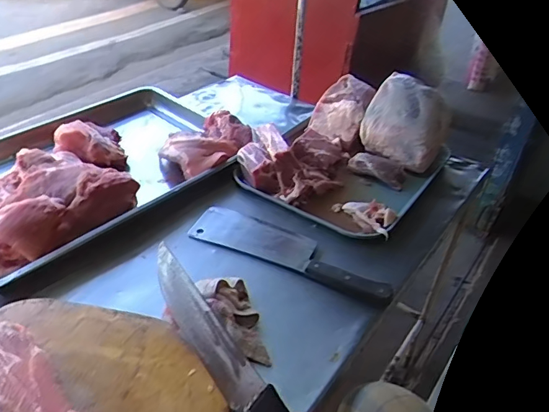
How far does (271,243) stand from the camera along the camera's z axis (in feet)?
2.653

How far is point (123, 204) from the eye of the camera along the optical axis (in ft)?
2.686

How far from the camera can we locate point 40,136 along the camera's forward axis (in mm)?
998

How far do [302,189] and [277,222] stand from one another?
0.288 feet

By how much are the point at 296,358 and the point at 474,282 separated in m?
1.358

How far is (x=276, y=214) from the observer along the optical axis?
2.843 ft

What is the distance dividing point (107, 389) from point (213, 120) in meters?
0.669

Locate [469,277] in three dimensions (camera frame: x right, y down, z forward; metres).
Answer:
(0.772, 0.281, 1.857)

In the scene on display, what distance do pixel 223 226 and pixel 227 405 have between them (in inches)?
15.74

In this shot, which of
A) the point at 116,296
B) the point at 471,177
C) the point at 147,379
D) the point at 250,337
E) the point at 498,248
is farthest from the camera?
the point at 498,248

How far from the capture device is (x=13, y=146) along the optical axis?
0.968m

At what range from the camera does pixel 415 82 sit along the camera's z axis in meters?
1.057

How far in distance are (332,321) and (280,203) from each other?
0.882 feet

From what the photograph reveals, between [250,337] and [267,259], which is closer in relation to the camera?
[250,337]

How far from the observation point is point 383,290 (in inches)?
28.19

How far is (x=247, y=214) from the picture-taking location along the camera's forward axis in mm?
867

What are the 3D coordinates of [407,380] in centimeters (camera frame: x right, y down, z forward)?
(42.5, 56.0, 150.6)

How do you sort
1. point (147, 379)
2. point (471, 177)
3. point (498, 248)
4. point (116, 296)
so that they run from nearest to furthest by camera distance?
point (147, 379) < point (116, 296) < point (471, 177) < point (498, 248)

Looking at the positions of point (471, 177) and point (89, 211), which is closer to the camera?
point (89, 211)

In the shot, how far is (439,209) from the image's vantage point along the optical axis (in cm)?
94.4

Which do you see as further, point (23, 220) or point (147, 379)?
point (23, 220)

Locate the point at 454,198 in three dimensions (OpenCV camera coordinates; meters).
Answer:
(0.374, -0.016, 0.977)

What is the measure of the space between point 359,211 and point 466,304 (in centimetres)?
103.0
